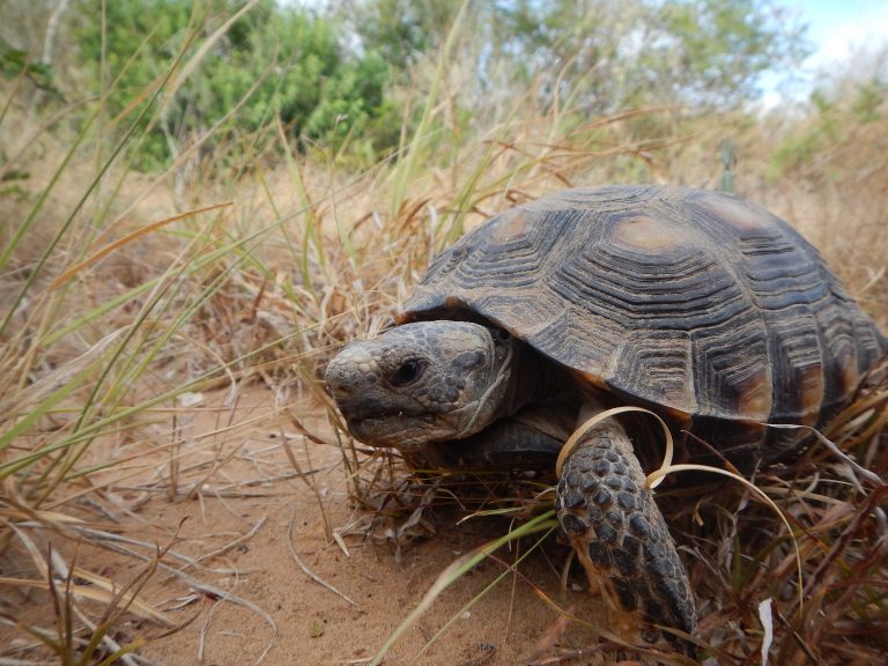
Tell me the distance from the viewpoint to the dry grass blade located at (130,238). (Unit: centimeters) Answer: The dry grass blade located at (130,238) sits about 24.7 centimetres away.
